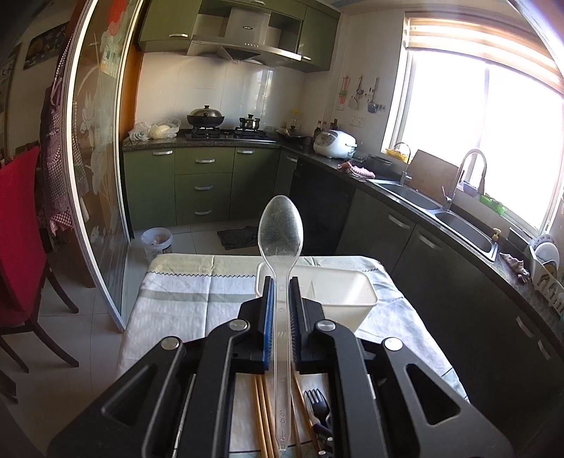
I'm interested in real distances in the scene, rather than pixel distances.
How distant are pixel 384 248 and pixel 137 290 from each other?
1469 millimetres

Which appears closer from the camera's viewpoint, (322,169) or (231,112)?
(322,169)

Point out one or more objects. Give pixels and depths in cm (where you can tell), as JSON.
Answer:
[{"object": "black fork", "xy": [317, 405], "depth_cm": 23.3}, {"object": "red chair", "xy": [18, 247]}, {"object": "clear plastic spoon", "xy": [281, 233]}, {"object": "white bin", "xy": [157, 241], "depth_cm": 141.6}, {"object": "white utensil holder", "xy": [356, 292], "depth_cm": 25.4}]

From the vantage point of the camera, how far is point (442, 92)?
1.00m

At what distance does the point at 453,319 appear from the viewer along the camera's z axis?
0.65 m

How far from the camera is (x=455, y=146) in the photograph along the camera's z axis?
3.423ft

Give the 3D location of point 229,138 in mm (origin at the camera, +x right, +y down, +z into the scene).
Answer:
(-413, -753, 1622)

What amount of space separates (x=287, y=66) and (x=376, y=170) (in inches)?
58.76

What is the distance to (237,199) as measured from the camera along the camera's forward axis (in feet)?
6.04

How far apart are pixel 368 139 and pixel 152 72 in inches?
79.51

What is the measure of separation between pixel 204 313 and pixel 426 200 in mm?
1301

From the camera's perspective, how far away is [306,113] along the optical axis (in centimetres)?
206.5

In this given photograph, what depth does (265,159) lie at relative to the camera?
1756 millimetres

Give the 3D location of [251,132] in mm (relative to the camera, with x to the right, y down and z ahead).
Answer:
(-260, -907, 1845)

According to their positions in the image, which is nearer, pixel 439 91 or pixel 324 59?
pixel 439 91

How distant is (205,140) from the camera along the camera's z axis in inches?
58.57

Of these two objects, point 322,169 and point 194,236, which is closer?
point 322,169

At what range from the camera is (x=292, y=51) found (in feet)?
4.90
